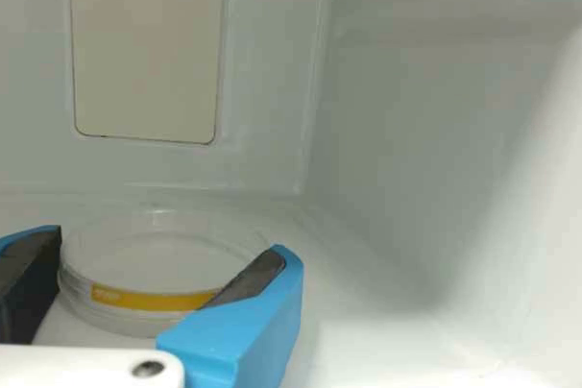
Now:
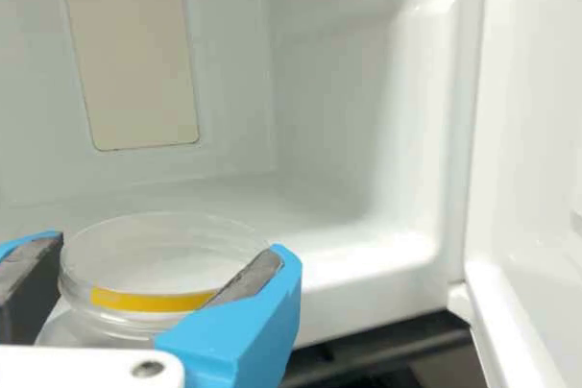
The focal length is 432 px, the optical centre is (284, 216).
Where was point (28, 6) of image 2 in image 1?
out of view
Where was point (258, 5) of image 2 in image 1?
out of view
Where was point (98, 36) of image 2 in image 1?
out of view
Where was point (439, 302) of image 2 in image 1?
out of view
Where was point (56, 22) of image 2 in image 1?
out of view
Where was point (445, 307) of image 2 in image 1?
out of view
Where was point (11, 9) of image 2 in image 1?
out of view
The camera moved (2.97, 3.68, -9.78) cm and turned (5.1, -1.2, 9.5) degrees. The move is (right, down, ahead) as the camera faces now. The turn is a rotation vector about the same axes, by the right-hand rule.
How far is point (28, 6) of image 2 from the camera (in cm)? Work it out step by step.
In image 1: out of view, so can't triangulate
Depth by eye ≈ 35.8 cm
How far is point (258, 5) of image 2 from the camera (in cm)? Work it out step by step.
In image 1: out of view, so can't triangulate
Depth by eye ≈ 41.2 cm
